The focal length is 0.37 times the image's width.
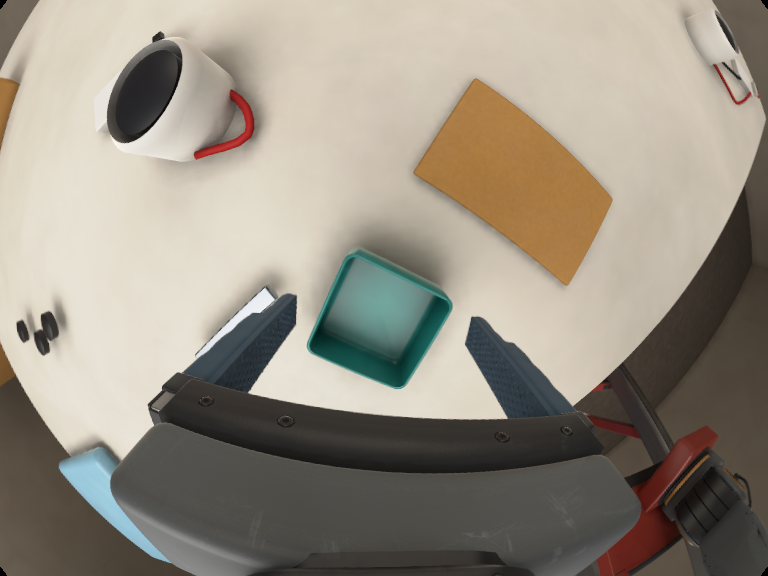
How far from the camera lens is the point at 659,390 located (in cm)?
130.5

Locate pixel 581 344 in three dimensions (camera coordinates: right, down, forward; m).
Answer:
(0.267, 0.076, 0.317)

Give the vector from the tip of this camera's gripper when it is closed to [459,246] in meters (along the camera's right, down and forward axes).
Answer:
(0.077, -0.067, 0.075)

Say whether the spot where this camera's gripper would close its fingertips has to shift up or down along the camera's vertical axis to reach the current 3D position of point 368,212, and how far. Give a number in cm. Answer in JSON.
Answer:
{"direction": "up", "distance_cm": 9.8}

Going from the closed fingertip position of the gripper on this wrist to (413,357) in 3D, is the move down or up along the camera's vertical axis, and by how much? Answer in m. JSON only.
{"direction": "down", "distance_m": 0.045}

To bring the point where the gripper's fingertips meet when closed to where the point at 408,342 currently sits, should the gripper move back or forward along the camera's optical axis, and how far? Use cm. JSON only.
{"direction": "forward", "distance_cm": 9.8}

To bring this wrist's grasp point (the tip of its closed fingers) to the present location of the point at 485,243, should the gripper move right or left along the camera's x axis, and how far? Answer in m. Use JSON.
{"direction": "right", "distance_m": 0.106}

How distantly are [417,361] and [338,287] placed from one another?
0.352ft

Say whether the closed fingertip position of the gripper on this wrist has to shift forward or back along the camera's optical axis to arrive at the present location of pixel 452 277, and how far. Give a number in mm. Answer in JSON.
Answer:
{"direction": "forward", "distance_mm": 84}

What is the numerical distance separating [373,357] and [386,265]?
0.111m

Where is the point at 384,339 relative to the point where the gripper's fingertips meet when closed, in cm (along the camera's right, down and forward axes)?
(0.1, 3.1, 9.7)

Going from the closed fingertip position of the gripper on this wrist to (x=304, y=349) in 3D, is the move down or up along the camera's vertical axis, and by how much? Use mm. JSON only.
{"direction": "down", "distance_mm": 45}

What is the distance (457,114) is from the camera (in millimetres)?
239

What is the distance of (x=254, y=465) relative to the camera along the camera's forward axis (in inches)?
1.89

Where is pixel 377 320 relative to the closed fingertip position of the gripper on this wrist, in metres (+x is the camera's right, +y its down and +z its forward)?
(-0.006, 0.010, 0.091)

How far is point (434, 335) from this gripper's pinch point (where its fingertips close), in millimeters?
68

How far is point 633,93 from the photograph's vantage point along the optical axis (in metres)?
0.224

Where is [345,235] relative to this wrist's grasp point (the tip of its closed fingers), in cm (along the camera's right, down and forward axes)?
(-3.8, -7.6, 7.1)

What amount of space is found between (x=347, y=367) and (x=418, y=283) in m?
0.103

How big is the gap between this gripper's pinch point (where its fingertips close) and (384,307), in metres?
0.088
